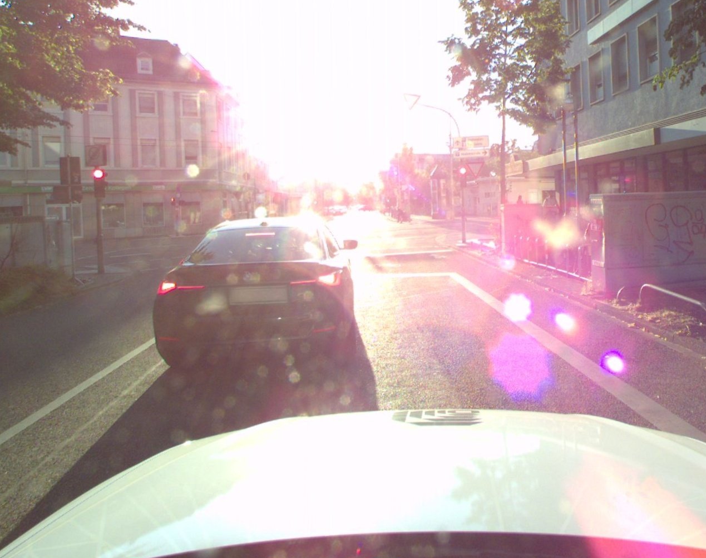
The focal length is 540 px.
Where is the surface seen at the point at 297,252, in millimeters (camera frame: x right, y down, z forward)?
(-470, -260, 5109)

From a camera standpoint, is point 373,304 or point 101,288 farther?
point 101,288

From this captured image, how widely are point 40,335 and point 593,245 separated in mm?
8411

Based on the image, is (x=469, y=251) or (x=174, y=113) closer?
(x=469, y=251)

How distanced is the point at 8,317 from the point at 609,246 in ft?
33.3

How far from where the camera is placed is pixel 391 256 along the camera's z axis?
1735cm

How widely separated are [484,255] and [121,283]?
972 cm

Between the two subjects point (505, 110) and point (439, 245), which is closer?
point (505, 110)

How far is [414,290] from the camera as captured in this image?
32.9 feet

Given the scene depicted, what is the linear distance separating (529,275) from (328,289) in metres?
7.31

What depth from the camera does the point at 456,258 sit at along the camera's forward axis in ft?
51.6

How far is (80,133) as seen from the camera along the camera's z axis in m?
39.0

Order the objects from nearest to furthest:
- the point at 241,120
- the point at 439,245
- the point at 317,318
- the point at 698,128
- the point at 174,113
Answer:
the point at 317,318
the point at 698,128
the point at 439,245
the point at 174,113
the point at 241,120

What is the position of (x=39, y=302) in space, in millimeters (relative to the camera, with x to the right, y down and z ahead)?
(-5829, 352, 11379)

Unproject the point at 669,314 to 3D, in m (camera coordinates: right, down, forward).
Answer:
(4.01, 0.46, 6.44)

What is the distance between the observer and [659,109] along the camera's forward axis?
1418 centimetres

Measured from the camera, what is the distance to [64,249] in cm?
1383

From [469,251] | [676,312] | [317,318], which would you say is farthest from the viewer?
[469,251]

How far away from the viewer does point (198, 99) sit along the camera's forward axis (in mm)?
41577

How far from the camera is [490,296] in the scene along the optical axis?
358 inches

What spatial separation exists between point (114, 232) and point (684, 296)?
39.4 meters

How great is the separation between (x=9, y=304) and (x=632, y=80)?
16908mm

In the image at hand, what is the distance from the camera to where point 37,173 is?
38.4m
